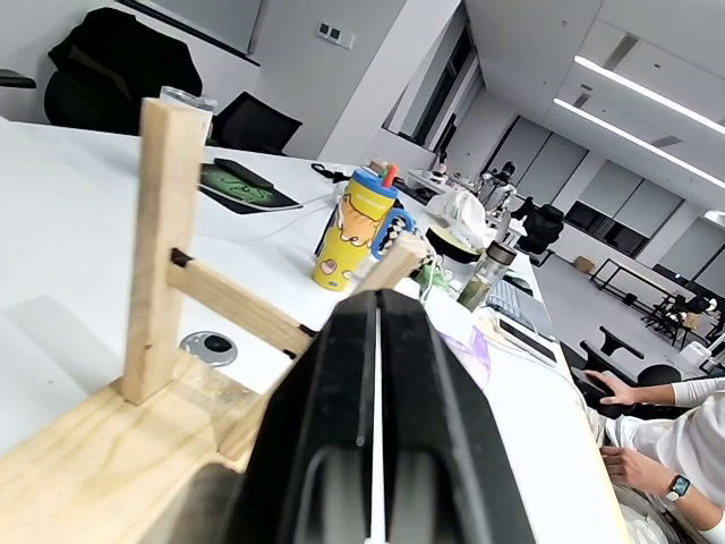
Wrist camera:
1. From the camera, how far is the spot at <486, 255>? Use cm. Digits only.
76.6
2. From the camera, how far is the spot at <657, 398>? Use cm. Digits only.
106.3
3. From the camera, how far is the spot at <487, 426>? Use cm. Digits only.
6.1
